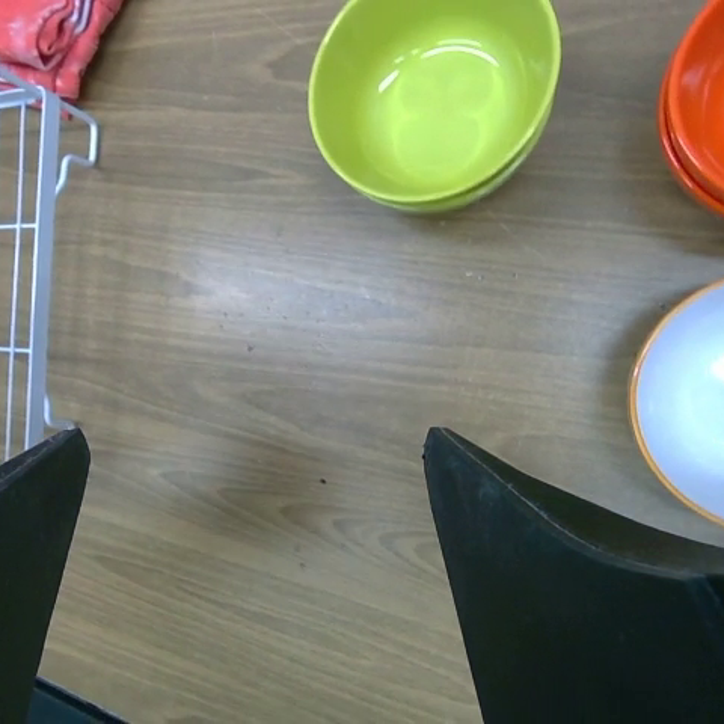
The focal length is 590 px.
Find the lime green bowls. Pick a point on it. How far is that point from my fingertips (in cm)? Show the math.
Where the fingertips would meet: at (252, 443), depth ~ 14.9 cm
Lime green bowls: at (435, 98), depth ~ 30.6 cm
Forward = object depth - fingertip depth = 30.6 - 14.9 = 15.7 cm
Right of the fingertips ~ 8.8 cm
Down from the fingertips ~ -15.8 cm
Distance = sqrt(forward**2 + right**2 + down**2) = sqrt(15.7**2 + 8.8**2 + (-15.8)**2) = 23.9 cm
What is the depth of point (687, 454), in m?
0.275
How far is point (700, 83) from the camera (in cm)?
25.0
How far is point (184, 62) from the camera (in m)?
0.404
